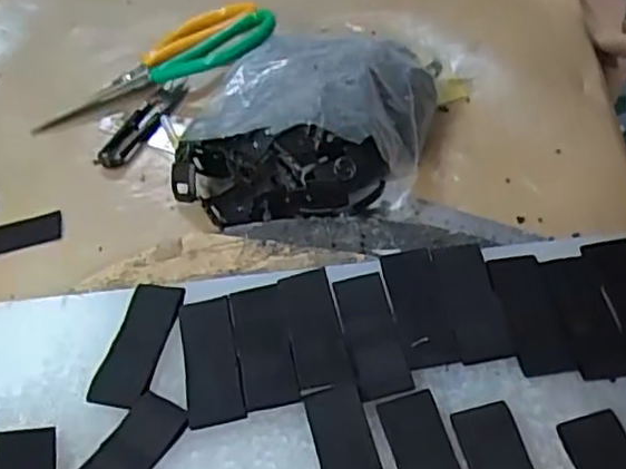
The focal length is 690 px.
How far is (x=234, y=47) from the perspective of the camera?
0.53 m

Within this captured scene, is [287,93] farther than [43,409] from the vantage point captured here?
Yes

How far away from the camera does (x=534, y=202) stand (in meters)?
0.43

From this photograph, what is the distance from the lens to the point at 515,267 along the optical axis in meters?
0.35

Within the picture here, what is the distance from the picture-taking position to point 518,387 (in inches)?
12.18

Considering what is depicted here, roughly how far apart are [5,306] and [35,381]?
0.06 metres

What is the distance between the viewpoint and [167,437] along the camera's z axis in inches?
12.05

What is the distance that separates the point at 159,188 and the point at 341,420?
0.764 ft

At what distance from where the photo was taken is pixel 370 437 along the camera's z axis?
0.30 metres

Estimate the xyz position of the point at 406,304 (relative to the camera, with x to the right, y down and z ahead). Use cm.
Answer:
(4.6, 3.4, 33.8)

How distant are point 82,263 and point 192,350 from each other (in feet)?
0.46

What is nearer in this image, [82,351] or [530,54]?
[82,351]

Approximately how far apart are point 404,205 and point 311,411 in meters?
0.17

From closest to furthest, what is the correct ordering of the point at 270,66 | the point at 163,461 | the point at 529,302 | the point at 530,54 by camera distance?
the point at 163,461
the point at 529,302
the point at 270,66
the point at 530,54

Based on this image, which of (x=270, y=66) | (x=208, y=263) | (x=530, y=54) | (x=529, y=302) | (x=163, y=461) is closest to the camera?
(x=163, y=461)

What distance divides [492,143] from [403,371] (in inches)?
8.45

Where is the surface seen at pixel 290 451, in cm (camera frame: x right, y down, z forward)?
(-1.0, 9.4, 30.1)

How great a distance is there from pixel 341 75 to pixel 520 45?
6.91 inches

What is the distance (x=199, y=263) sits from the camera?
402mm

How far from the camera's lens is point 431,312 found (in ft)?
1.09

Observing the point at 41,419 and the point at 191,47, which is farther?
the point at 191,47

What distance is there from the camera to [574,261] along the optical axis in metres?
0.35

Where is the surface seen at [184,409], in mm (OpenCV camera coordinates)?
(-58, 79, 315)
